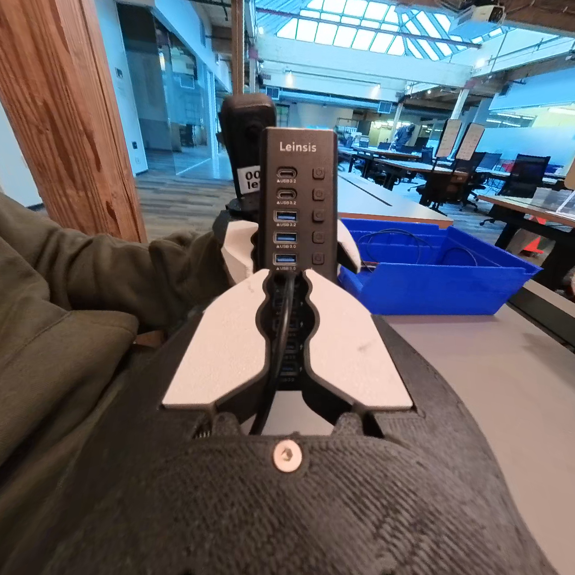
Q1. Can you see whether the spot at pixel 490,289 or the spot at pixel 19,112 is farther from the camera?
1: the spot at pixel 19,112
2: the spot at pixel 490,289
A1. 1

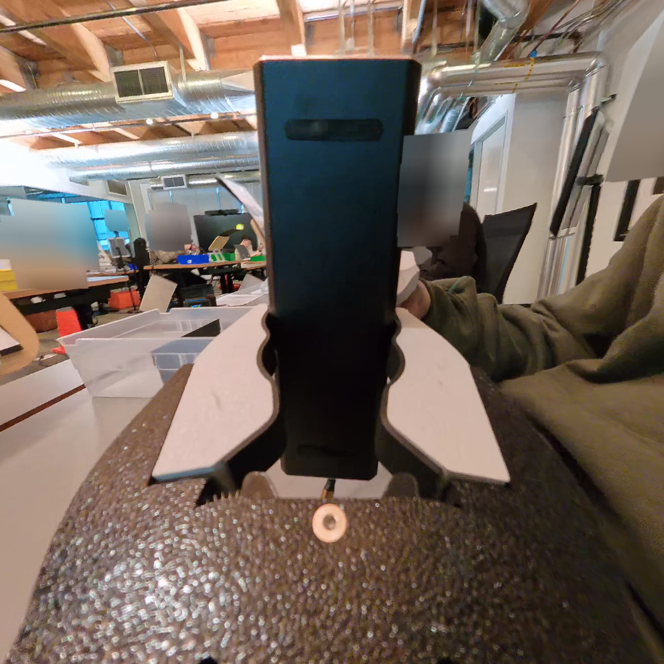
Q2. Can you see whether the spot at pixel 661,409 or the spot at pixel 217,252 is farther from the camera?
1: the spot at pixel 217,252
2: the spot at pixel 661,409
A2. 1

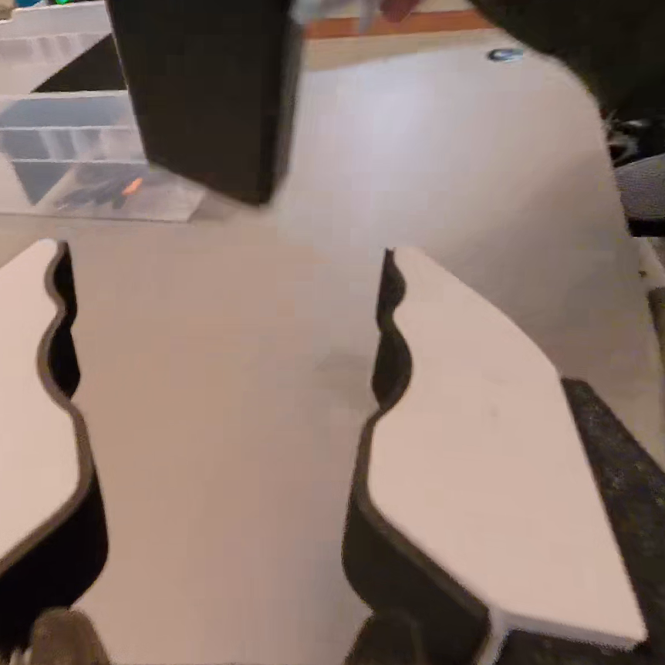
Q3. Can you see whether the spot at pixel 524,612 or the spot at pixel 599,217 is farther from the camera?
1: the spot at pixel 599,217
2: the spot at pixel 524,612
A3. 1

